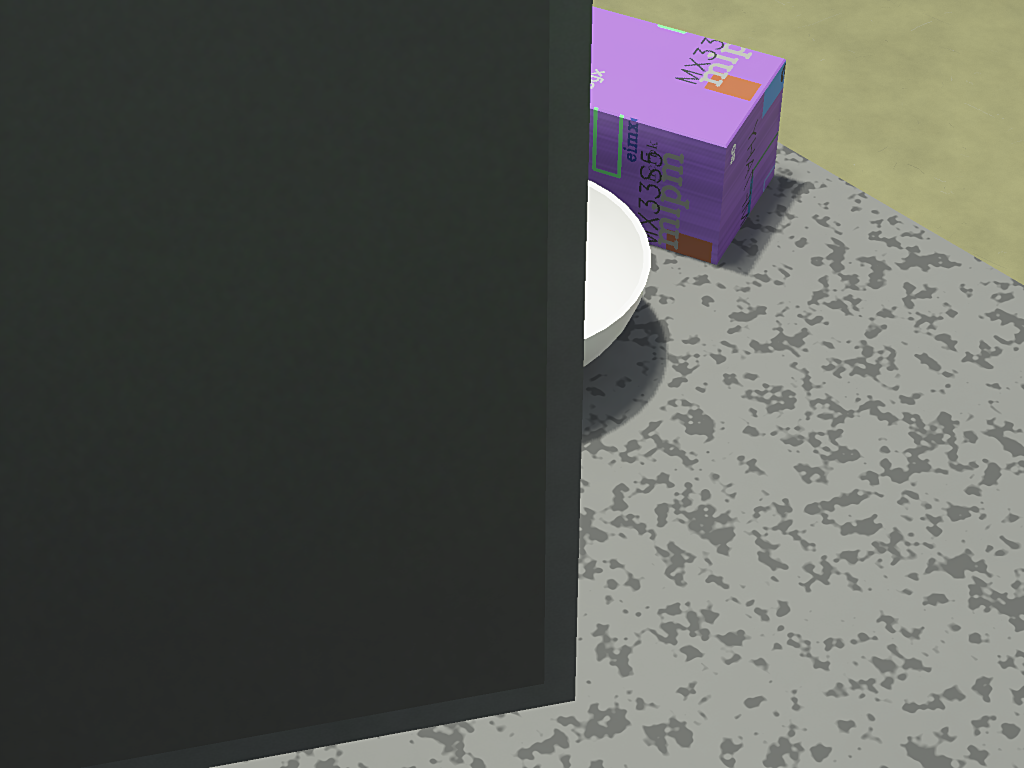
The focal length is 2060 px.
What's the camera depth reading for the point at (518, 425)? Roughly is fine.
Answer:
19 in
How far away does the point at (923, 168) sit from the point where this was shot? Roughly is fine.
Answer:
81 in
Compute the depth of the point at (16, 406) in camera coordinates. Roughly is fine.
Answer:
18 in
